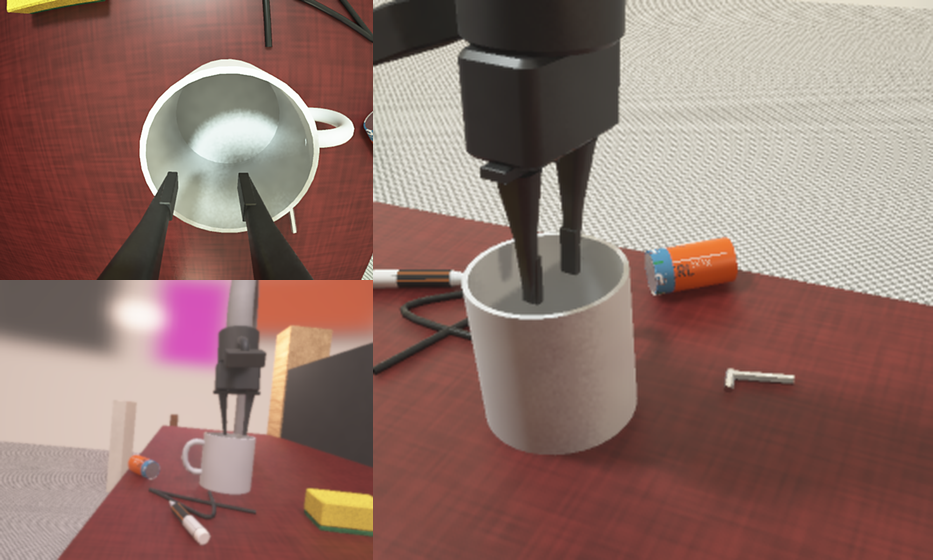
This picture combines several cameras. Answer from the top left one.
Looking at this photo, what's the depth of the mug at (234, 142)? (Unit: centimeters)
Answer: 21.3 cm.
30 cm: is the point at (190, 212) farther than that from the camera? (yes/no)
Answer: No.
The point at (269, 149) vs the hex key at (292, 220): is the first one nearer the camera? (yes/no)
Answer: Yes.
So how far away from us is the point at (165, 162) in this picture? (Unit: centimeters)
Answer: 16.3 cm.
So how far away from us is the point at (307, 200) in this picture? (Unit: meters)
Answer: 0.227 m.
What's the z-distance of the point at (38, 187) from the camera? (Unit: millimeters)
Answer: 271 mm.
